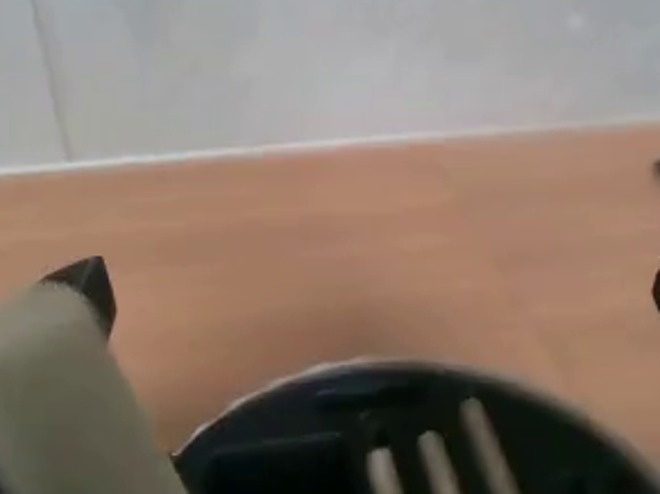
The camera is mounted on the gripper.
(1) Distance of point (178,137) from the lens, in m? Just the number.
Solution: 0.668
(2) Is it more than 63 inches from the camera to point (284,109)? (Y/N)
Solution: N
